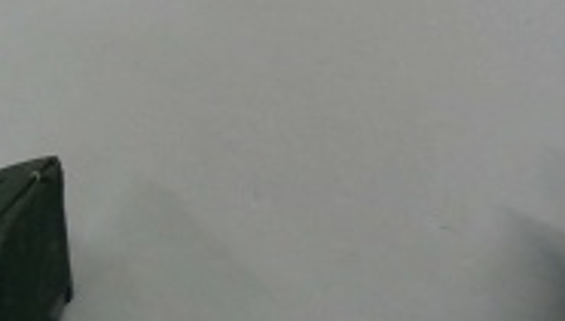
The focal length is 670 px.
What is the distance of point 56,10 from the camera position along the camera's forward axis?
0.435 feet

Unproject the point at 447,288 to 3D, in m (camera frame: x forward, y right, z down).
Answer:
(0.109, 0.027, 0.021)

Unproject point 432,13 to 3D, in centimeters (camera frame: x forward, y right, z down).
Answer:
(13.6, 3.0, -3.0)

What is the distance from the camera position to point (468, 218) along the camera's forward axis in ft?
0.38

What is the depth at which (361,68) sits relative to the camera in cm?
12.8

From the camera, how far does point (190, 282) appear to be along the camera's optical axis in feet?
0.35

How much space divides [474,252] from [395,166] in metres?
0.02

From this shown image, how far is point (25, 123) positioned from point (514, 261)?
0.09m

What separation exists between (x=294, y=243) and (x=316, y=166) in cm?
1.5

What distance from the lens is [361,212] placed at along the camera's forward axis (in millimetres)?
114

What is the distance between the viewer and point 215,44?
0.425 feet

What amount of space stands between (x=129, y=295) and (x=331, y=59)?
0.190 feet

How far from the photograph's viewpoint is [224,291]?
0.11 metres

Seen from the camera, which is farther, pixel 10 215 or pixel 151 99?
pixel 151 99

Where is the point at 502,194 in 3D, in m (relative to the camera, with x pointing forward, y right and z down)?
(0.117, 0.038, 0.006)

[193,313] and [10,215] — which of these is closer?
[10,215]

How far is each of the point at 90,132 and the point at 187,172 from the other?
2.0 cm

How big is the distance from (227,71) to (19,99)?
39 millimetres

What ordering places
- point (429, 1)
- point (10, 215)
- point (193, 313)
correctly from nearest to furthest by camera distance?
point (10, 215) → point (193, 313) → point (429, 1)

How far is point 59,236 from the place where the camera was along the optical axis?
0.287 ft

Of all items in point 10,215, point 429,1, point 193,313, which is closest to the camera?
point 10,215

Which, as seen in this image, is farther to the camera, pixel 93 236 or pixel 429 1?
pixel 429 1

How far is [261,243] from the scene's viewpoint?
111mm
